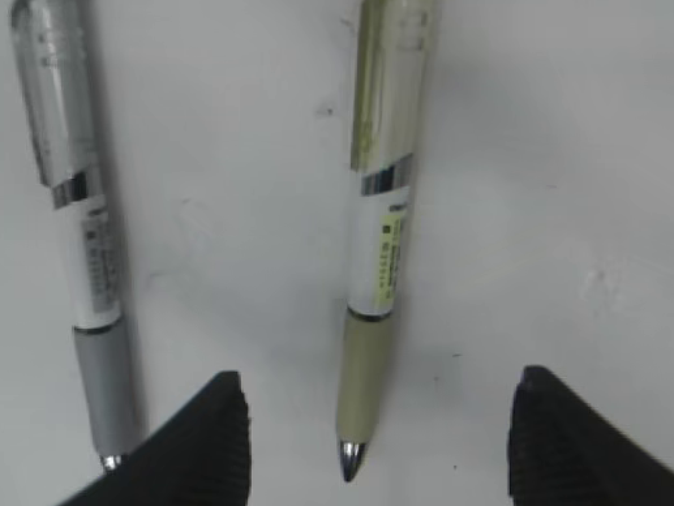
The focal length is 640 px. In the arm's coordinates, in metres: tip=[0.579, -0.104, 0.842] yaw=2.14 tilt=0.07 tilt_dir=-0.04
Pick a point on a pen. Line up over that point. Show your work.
Pen: pixel (398, 3)
Spot straight below the gripper: (379, 279)
Gap right in the image ≈ 0.003 m
Gap up in the image ≈ 0.062 m
Image right, in the arm's axes = (cos(yaw), sin(yaw)) = (cos(2.14), sin(2.14)) = (-0.539, 0.842)
Image up, in the arm's axes = (-sin(yaw), cos(yaw)) = (-0.842, -0.539)
Move = gap right · image right + gap up · image up = 0.003 · (-0.539, 0.842) + 0.062 · (-0.842, -0.539) = (-0.054, -0.031) m
Goal = tip + move = (0.579, -0.104) + (-0.054, -0.031) = (0.525, -0.135) m
Distance to move = √((-0.054)² + (-0.031)²) = 0.062 m
Lined up before the move (within 0.02 m)? 0.062 ≥ 0.02, so no
